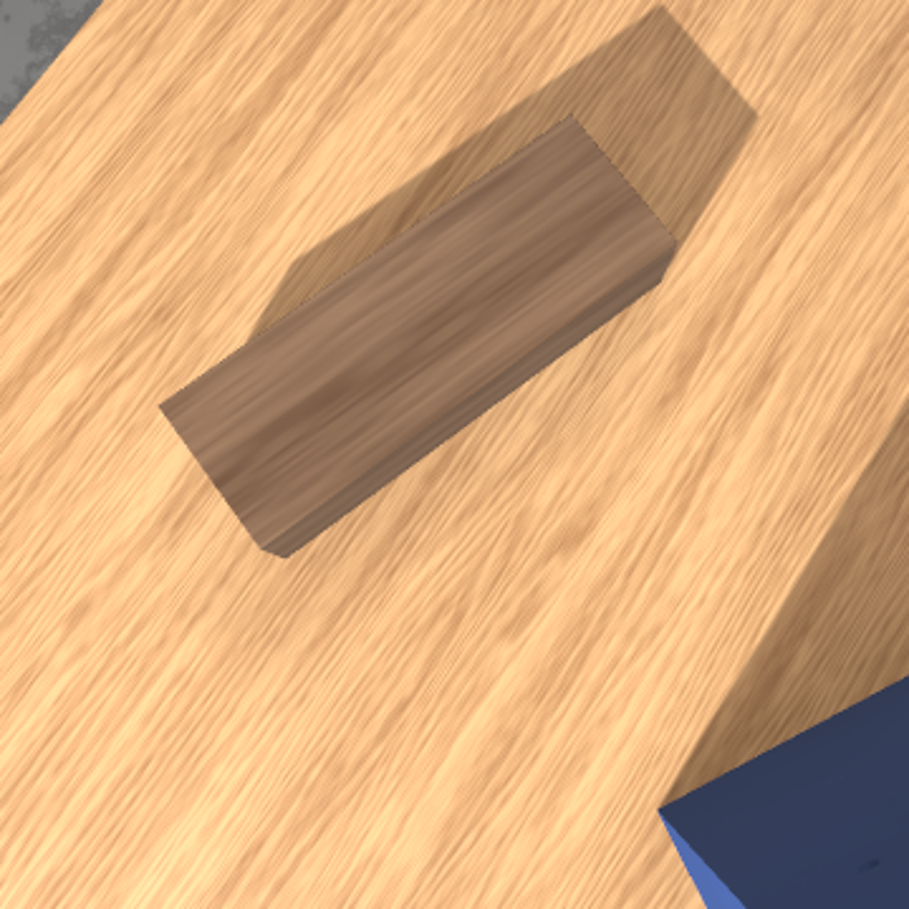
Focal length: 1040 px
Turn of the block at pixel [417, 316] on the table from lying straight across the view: 37 degrees
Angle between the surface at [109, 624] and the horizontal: 0 degrees
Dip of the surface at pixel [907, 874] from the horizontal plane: 90 degrees
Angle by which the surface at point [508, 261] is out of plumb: 90 degrees
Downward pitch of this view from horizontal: 79 degrees
